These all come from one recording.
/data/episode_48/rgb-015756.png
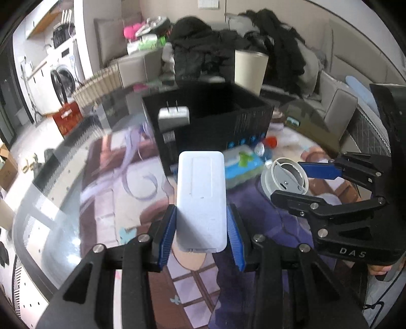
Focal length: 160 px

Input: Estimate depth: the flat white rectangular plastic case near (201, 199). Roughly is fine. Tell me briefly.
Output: 12 centimeters or so.
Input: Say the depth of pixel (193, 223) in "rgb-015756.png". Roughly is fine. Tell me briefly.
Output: Roughly 11 centimeters from the viewpoint.
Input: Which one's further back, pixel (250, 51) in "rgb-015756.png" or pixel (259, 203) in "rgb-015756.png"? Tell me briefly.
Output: Pixel (250, 51) in "rgb-015756.png" is farther.
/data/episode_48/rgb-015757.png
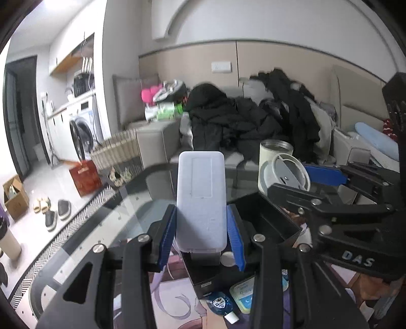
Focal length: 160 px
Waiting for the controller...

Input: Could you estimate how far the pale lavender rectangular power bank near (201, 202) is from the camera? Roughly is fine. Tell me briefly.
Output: Roughly 12 centimeters from the viewpoint.
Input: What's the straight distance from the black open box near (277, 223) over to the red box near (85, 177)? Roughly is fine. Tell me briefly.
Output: Somewhere around 142 centimeters.
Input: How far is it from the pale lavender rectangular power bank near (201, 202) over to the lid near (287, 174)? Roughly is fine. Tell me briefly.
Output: About 8 centimeters.
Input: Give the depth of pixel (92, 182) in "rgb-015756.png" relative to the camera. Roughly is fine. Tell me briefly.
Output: Close to 20 centimeters.
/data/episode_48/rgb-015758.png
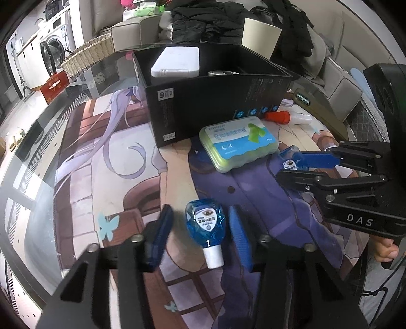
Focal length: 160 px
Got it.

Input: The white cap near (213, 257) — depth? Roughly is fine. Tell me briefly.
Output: I'd say 10 centimeters.
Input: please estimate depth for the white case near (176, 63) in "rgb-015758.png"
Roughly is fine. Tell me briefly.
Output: Close to 11 centimeters.
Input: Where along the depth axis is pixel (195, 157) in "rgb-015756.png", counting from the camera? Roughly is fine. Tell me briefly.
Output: 13 centimeters from the camera.
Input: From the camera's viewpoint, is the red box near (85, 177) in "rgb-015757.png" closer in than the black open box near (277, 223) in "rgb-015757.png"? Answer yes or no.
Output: no
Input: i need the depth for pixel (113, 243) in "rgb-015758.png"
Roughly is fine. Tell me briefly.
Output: Roughly 11 centimeters from the viewpoint.
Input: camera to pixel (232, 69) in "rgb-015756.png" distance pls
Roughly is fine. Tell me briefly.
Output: About 68 centimeters.
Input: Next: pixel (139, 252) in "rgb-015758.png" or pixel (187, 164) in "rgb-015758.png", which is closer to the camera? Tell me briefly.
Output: Pixel (139, 252) in "rgb-015758.png" sits closer.
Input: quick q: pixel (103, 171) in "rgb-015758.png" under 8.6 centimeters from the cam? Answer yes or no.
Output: no
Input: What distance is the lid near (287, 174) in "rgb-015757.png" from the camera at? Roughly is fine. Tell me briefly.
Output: Maybe 12 centimeters.
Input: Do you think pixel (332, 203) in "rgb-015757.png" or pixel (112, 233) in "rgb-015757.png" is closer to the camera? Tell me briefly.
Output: It looks like pixel (332, 203) in "rgb-015757.png" is nearer.
